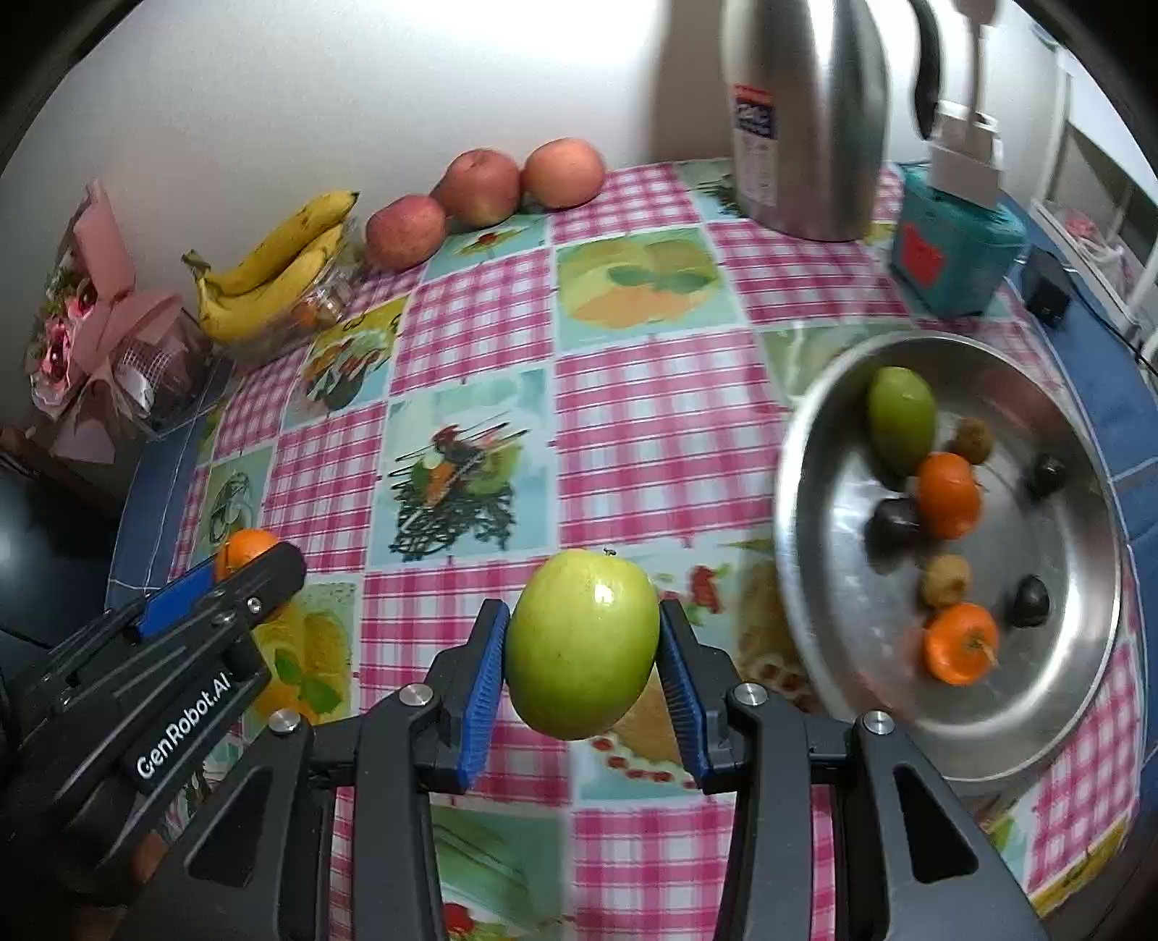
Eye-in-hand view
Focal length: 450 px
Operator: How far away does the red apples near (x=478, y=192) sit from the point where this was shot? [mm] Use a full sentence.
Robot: From the viewpoint of this photo, the red apples near (x=478, y=192) is 317 mm away.
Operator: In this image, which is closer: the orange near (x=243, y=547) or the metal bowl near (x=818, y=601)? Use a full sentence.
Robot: Of the metal bowl near (x=818, y=601) and the orange near (x=243, y=547), the one nearer the lens is the orange.
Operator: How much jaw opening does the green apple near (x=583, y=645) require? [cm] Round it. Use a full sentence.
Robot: The true width of the green apple near (x=583, y=645) is 4 cm.
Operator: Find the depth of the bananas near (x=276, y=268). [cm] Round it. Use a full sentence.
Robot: Looking through the camera, the bananas near (x=276, y=268) is about 33 cm away.
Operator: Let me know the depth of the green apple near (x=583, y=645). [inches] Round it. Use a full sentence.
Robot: The green apple near (x=583, y=645) appears at a camera distance of 4 in.
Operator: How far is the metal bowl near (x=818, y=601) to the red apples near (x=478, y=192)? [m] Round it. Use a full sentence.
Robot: distance from the metal bowl near (x=818, y=601) to the red apples near (x=478, y=192) is roughly 0.40 m
